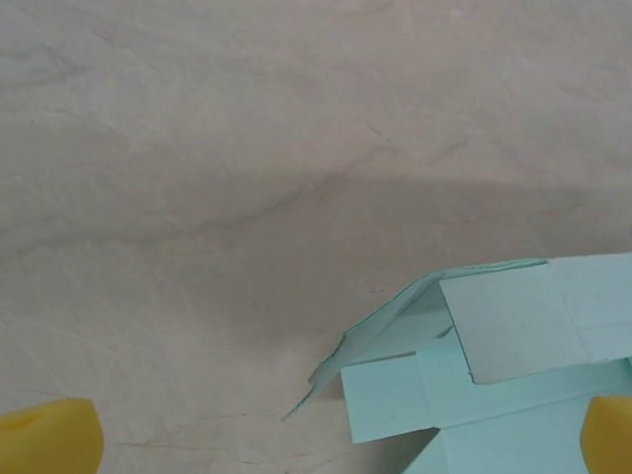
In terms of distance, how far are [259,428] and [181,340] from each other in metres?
0.06

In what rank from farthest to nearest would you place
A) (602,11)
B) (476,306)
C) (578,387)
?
(602,11), (578,387), (476,306)

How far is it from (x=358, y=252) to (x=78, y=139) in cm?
17.8

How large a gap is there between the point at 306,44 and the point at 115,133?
5.89 inches

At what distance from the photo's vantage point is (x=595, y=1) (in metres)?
0.45

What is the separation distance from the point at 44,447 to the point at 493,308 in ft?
0.43

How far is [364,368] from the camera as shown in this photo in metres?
0.23

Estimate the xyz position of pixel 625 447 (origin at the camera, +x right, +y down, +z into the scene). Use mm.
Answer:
(53, 36, 78)

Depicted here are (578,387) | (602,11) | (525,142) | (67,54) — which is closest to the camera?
(578,387)

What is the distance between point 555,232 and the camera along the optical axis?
0.33m

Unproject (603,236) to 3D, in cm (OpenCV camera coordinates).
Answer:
(21.0, 0.0, 34.0)

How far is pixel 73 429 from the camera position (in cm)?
8.7

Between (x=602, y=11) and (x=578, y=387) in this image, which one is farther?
(x=602, y=11)

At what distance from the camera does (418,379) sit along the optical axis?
240 mm

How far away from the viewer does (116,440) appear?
230 mm

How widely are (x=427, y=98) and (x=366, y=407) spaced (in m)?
0.23

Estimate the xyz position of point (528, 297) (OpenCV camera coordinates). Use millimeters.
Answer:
(74, 21, 164)

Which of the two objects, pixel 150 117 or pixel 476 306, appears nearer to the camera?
pixel 476 306

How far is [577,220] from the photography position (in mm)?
341

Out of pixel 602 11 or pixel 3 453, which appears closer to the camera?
pixel 3 453

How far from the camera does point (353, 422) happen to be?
22.3 centimetres

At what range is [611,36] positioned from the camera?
43.5 centimetres

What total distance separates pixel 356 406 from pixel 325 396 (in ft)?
0.12
